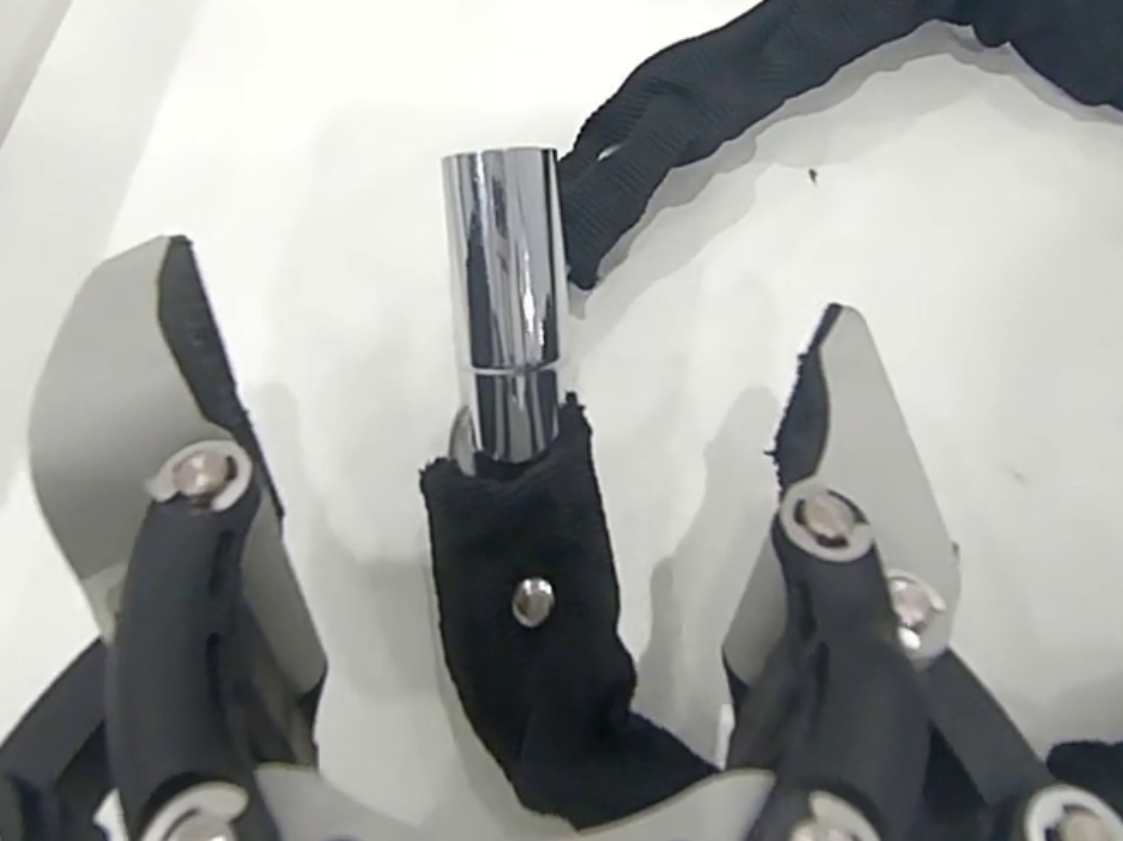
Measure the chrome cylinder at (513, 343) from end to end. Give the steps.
True span ≈ 4.7 cm
Edge pixels: (499, 151), (522, 463)
Span in pixels = √((522 − 499)² + (463 − 151)²) = 313 px
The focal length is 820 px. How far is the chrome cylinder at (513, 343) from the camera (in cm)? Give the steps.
Distance = focal length × true span / span in pixels = 820 × 4.7 / 313 = 12.3 cm
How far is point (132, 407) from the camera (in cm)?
9.2
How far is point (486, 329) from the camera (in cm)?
12.4
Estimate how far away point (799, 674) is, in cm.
7.5
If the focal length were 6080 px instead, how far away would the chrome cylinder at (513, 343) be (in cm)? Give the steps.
Distance = focal length × true span / span in pixels = 6080 × 4.7 / 313 = 91.3 cm
